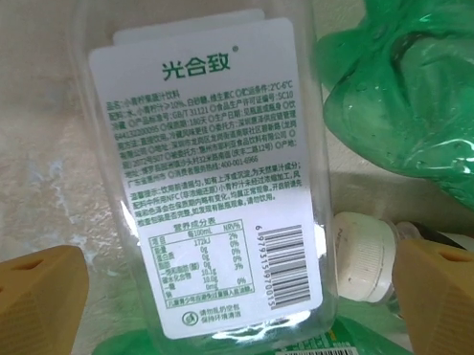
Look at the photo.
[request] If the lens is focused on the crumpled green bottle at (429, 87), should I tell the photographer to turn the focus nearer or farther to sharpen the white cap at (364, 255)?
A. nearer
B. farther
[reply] B
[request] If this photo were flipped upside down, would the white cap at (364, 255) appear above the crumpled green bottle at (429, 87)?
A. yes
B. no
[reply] A
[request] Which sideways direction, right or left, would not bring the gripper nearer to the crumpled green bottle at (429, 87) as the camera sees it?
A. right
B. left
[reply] B
